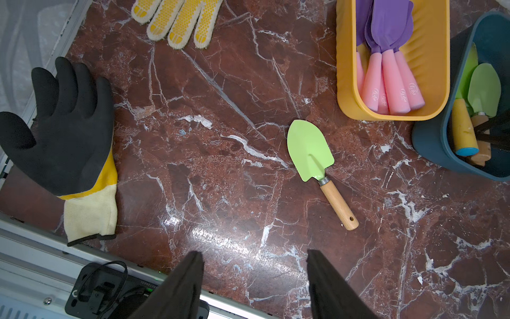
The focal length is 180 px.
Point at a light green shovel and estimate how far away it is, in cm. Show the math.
Pixel: (309, 148)
Opposite edges: (295, 120), (339, 218)
Span in pixels = √((339 − 295)² + (218 − 120)²) = 107 px
True span ≈ 17.2 cm
Distance = focal length × true span / span in pixels = 180 × 17.2 / 107 = 28.9 cm
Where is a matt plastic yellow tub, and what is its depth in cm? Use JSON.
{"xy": [425, 50], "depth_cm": 30.8}
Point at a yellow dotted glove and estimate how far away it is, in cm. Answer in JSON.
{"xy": [190, 10], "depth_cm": 28.7}
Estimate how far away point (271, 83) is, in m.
0.310
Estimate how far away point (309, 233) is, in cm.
31.6
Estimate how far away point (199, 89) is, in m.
0.295
